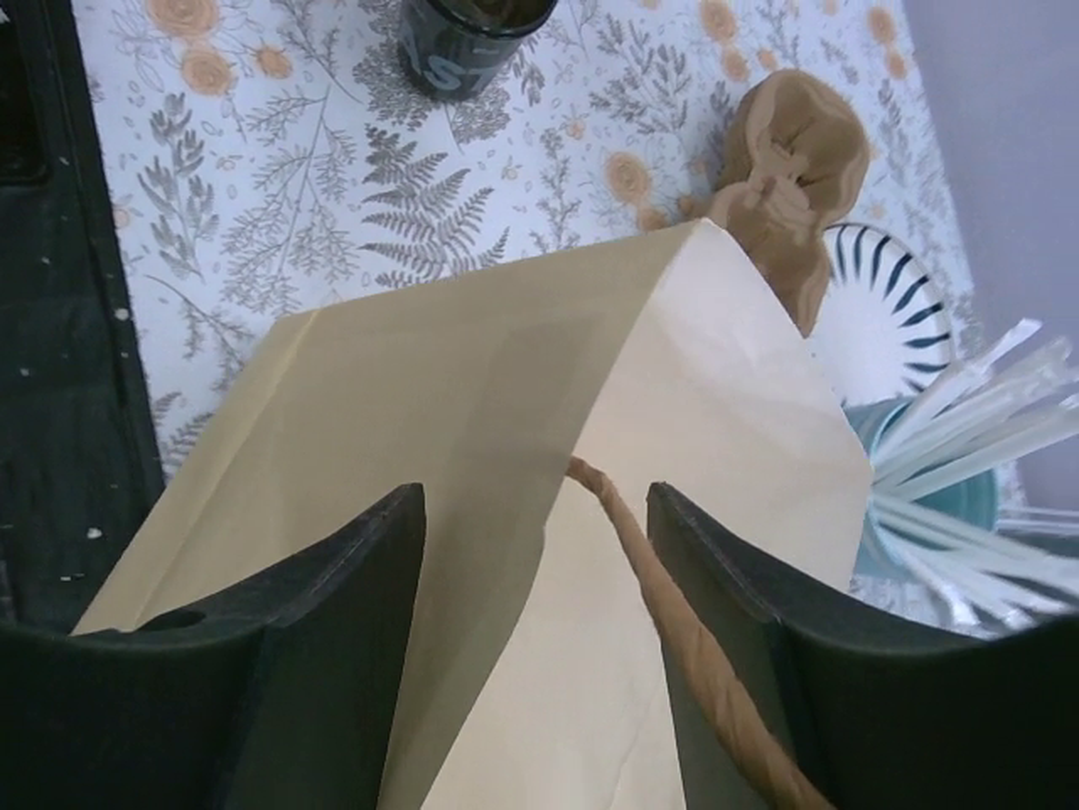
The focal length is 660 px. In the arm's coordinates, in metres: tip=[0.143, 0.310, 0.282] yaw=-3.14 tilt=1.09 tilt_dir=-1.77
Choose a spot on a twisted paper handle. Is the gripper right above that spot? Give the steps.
Twisted paper handle: pixel (720, 696)
Where the gripper would land: (377, 518)
Gap right in the picture ≈ 0.000 m
Gap up in the picture ≈ -0.028 m
Picture right, in the arm's axes = (cos(yaw), sin(yaw)) = (cos(-3.14), sin(-3.14)) = (-1.000, -0.002)
Picture up, in the arm's axes = (-sin(yaw), cos(yaw)) = (0.002, -1.000)
Move = gap right × picture right + gap up × picture up = 0.000 × (-1.000, -0.002) + (-0.028) × (0.002, -1.000) = (0.000, 0.028) m
Goal = tip + move = (0.143, 0.310) + (0.000, 0.028) = (0.143, 0.338) m
Length of the move = √(0.000² + 0.028²) = 0.028 m
Lined up (within 0.02 m)? 0.028 ≥ 0.02, so no
